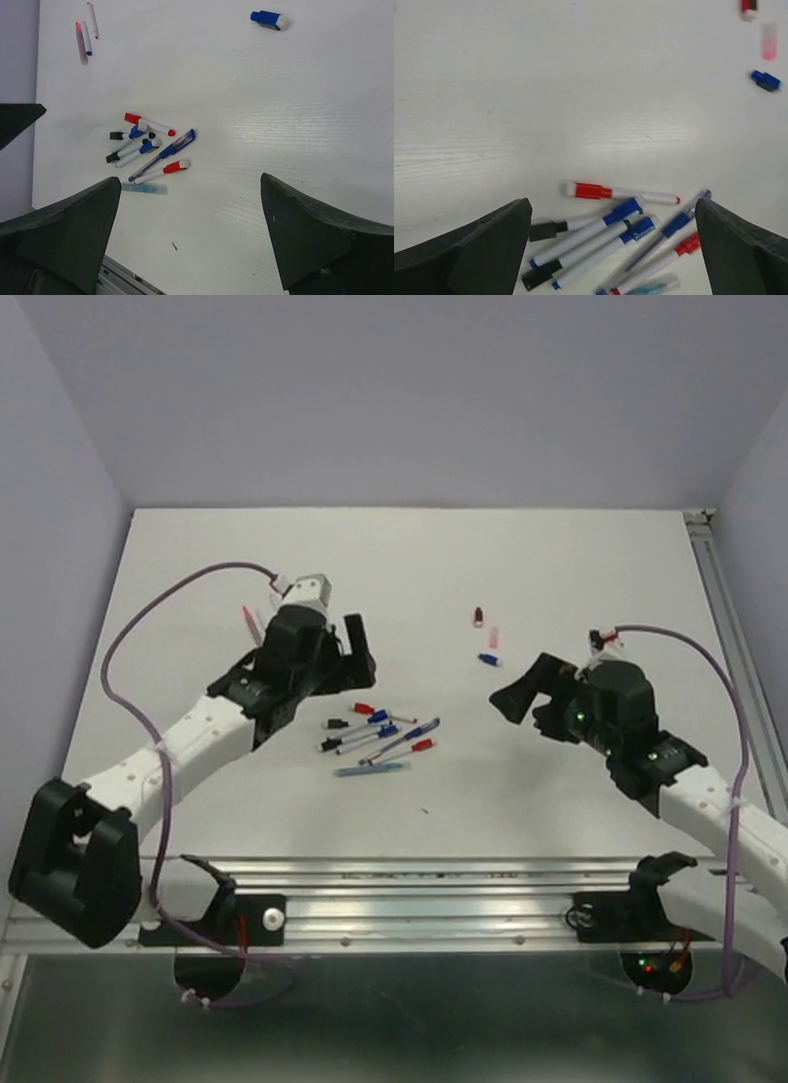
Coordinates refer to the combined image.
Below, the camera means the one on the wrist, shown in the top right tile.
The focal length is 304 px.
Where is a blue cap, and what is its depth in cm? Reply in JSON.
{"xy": [765, 80], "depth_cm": 32.8}
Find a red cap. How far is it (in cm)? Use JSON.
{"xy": [748, 0], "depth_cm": 32.3}
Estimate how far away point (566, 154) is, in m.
0.266
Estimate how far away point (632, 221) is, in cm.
28.3
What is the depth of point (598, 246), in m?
0.268
